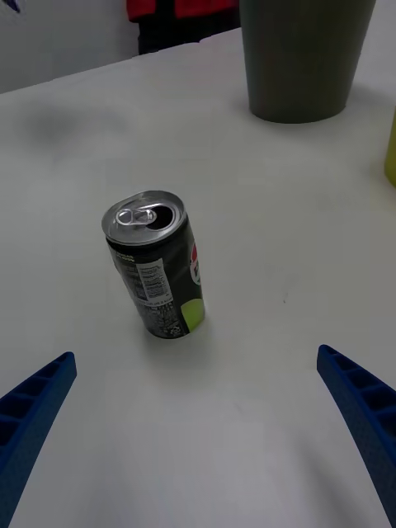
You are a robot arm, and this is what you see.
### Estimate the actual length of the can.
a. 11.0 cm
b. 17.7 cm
a.

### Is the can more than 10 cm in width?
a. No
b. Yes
a.

